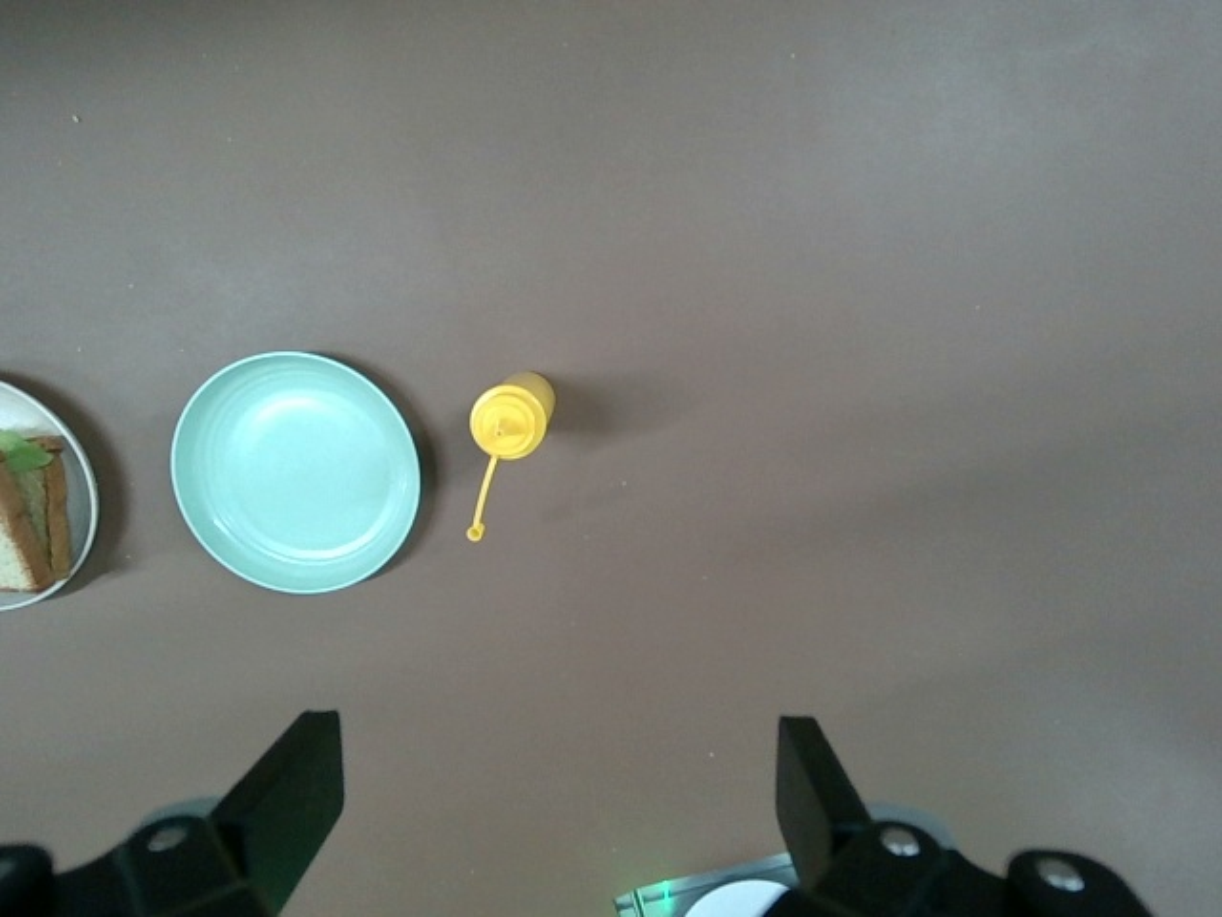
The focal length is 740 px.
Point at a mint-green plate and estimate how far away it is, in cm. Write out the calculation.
Pixel: (294, 463)
Endpoints: (172, 472), (419, 472)
Size in pixels = 419 − 172 = 247 px
True size ≈ 19.9 cm
Distance = focal length × true size ÷ size in pixels = 740 × 19.9 ÷ 247 = 59.6 cm
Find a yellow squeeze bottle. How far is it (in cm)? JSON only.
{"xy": [510, 415], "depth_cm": 45.8}
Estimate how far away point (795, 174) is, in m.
0.575
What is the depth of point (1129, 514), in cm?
63.3
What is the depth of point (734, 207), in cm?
57.9
